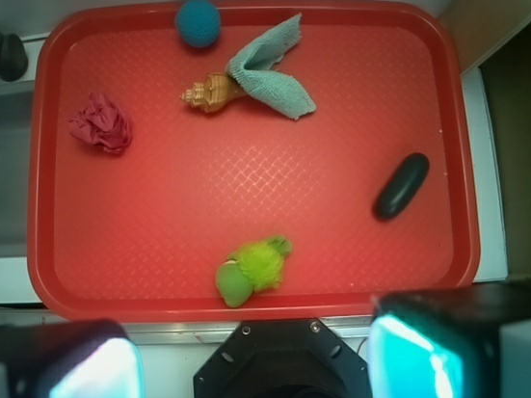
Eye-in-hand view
Input: left or right: which way does the plastic pickle go to reach the tray at <159, 282>?
Output: left
Input: In the frame, which way do you look from the plastic pickle to find the tray at <159, 282>: down or up?
Output: down
Input: Estimate the width of the plastic pickle: is it below 0.04 m? True or false?
Output: True.
